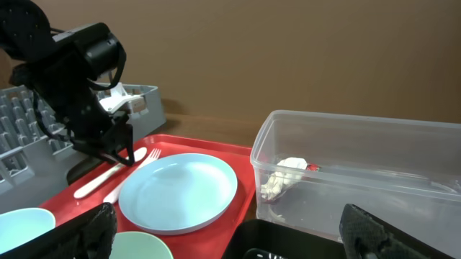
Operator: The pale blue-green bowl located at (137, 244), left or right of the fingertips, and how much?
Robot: Looks like 101 mm to the left.
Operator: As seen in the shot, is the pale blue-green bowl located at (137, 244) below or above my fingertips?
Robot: In the shot, the pale blue-green bowl located at (137, 244) is below the fingertips.
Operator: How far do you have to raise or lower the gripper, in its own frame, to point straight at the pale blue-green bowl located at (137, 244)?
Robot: Moving 152 mm down aligns it.
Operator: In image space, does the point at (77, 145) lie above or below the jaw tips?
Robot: The point at (77, 145) appears above the jaw tips in the image.
